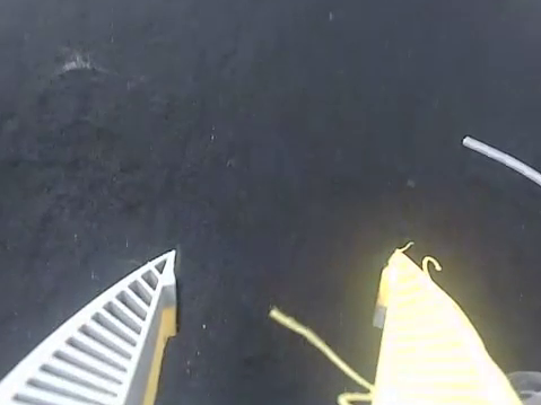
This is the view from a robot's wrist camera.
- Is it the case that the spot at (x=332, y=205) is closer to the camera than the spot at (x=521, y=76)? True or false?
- true
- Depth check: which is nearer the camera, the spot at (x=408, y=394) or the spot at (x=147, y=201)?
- Should be the spot at (x=408, y=394).
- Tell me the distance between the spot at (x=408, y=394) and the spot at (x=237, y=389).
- I get 105mm.
